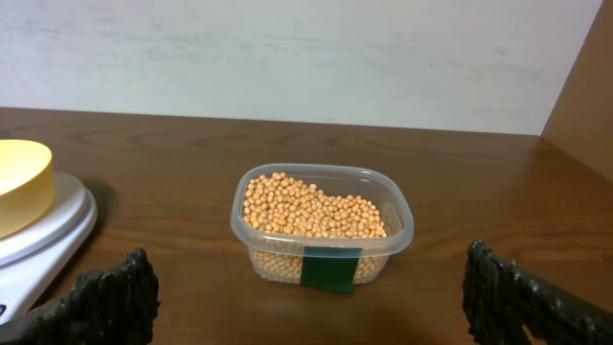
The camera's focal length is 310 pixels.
Operator: To bring the small pale-yellow bowl at (24, 211) to the green label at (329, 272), is the motion to the right or to the left in the image? Return JSON.
Robot: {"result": "right"}
Operator: Which is it in the photo: is the green label up or down from the small pale-yellow bowl at (24, 211)? Return JSON.
Robot: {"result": "down"}
